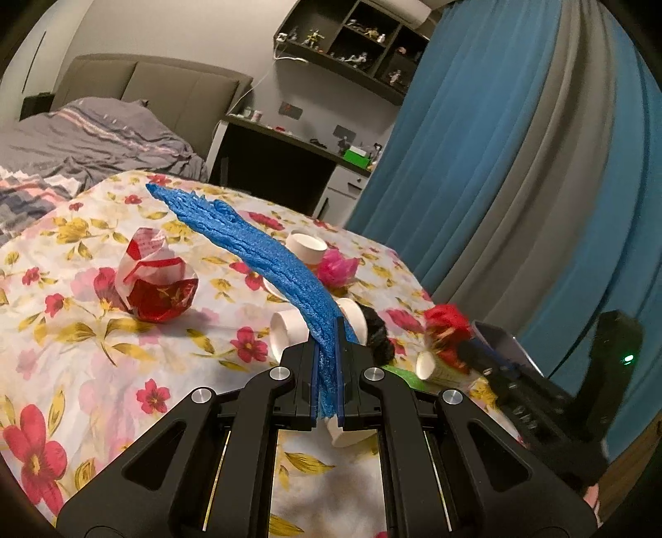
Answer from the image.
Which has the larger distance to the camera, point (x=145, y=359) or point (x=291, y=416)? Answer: point (x=145, y=359)
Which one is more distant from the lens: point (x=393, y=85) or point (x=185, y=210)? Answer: point (x=393, y=85)
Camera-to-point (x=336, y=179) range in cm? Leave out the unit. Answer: 140.3
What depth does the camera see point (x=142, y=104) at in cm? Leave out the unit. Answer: 103.9
